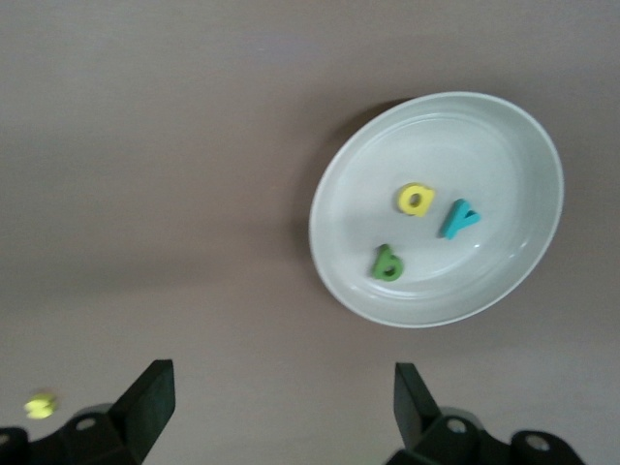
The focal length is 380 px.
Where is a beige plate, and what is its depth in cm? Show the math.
Position in the image: (503, 145)
Opposite edges: (341, 304), (530, 115)
Apparent size = √((530 - 341)² + (304 - 115)²) = 267 px
True size ≈ 19.8 cm
Depth = focal length × true size / apparent size = 380 × 19.8 / 267 = 28.2 cm
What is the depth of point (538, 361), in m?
0.402
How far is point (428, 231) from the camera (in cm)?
31.9
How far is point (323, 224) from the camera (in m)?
0.295
